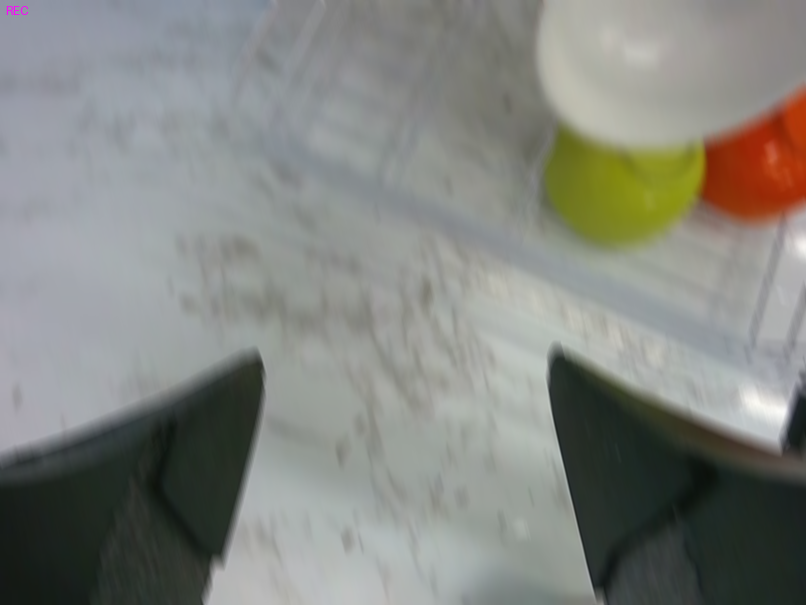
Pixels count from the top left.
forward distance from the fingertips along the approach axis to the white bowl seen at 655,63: 143 millimetres
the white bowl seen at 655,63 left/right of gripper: Right
